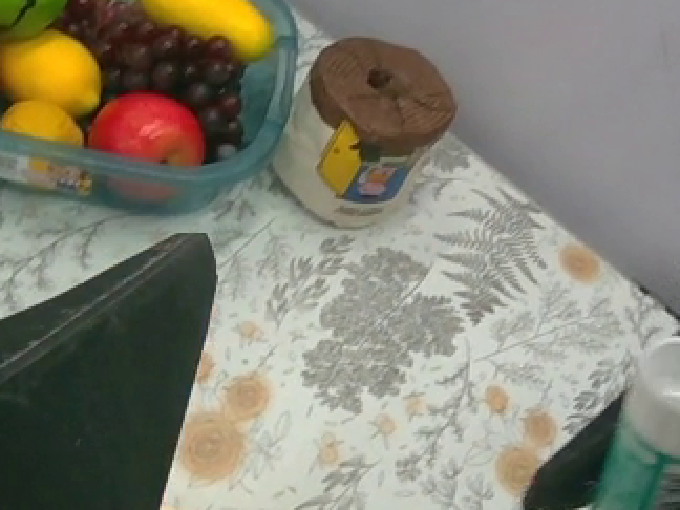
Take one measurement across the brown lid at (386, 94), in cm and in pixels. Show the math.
Physical span ~ 11.3 cm
Opposite edges: (315, 61), (450, 124)
Span in pixels = sqrt((450 - 315)**2 + (124 - 61)**2) = 149 px
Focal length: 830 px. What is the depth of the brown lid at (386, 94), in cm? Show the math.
Distance = focal length * physical span / span in pixels = 830 * 11.3 / 149 = 62.9 cm
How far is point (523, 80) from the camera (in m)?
0.77
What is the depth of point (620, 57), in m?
0.71
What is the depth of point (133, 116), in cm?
57.9
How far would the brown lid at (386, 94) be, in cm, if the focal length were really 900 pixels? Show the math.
Distance = focal length * physical span / span in pixels = 900 * 11.3 / 149 = 68.3 cm
